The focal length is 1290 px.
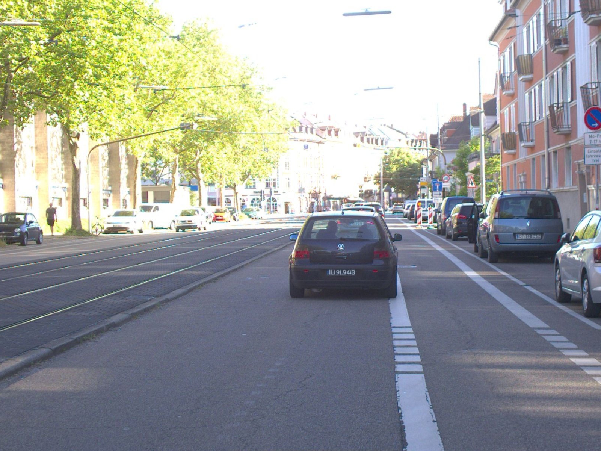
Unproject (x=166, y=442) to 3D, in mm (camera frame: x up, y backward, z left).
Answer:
(-1389, -8321, 867)

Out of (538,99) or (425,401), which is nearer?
(425,401)

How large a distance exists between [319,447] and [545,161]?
54402 mm

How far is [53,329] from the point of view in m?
14.4

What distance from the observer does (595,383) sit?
1100cm

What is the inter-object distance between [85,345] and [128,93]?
55.8 metres

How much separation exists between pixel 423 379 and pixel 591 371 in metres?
1.67

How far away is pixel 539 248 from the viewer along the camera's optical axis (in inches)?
1229

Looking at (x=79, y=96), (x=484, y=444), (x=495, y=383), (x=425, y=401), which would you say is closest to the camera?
(x=484, y=444)

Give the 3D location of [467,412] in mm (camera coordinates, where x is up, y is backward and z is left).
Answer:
(-1355, -9401, -1222)

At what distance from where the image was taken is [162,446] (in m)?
8.22

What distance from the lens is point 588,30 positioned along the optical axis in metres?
46.1

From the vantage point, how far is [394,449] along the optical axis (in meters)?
8.04

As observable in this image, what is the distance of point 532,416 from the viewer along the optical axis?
9303 mm

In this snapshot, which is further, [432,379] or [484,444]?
[432,379]

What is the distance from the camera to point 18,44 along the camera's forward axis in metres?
50.7

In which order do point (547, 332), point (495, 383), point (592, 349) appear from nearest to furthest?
1. point (495, 383)
2. point (592, 349)
3. point (547, 332)

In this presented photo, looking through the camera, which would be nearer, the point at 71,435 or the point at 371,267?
the point at 71,435

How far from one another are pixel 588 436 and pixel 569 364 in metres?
3.70

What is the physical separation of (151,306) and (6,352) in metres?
5.63

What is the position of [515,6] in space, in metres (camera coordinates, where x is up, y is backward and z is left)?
(12.23, -72.36, -12.10)

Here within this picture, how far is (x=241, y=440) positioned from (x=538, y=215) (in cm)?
2373

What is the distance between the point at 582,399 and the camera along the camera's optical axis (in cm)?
1017
